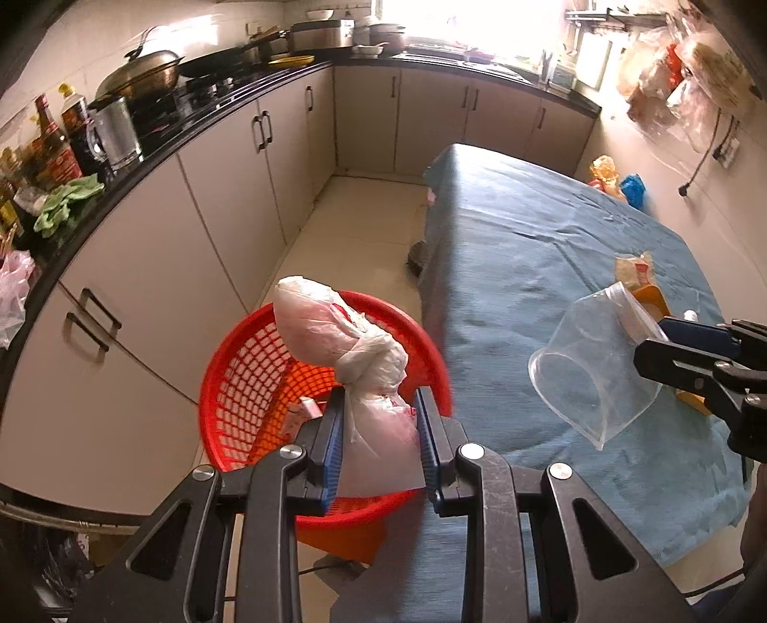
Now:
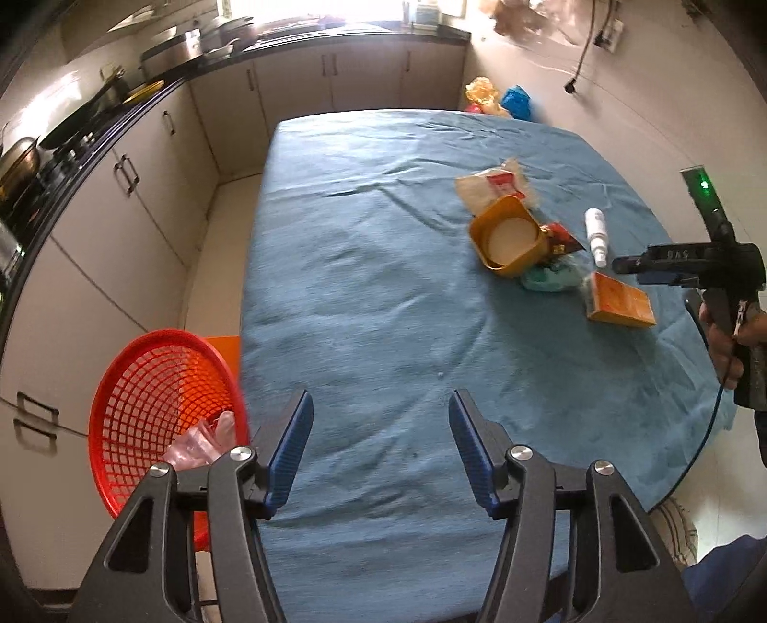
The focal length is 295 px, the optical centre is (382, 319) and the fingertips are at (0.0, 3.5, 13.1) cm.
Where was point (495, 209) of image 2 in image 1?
[640, 293]
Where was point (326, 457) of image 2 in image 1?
[512, 453]
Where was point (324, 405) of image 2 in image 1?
[517, 408]
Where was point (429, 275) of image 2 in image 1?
[589, 328]
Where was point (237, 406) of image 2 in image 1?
[444, 391]
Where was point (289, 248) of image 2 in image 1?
[488, 266]
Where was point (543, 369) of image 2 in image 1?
[648, 423]
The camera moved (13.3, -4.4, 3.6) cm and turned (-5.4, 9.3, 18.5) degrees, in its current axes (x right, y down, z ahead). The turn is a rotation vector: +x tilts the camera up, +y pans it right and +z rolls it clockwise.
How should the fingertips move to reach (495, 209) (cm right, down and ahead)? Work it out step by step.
In image 1: (640, 293)
Lens distortion: too large to triangulate
Estimated depth ≈ 26.1 cm
Right of the camera ≈ 11.2 cm
Down from the camera ≈ -10.8 cm
Offset = (right, down, depth) − fingertips = (11.2, -10.8, 26.1) − (0.0, 3.5, 13.1) = (11.2, -14.3, 13.0) cm
Between the fingers? no
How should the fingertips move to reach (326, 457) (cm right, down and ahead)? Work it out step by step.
In image 1: (512, 453)
Lens distortion: too large to triangulate
Estimated depth ≈ 18.9 cm
Right of the camera ≈ -3.9 cm
Down from the camera ≈ 9.8 cm
Offset = (right, down, depth) − fingertips = (-3.9, 9.8, 18.9) − (0.0, 3.5, 13.1) = (-3.9, 6.3, 5.8) cm
Between the fingers? no
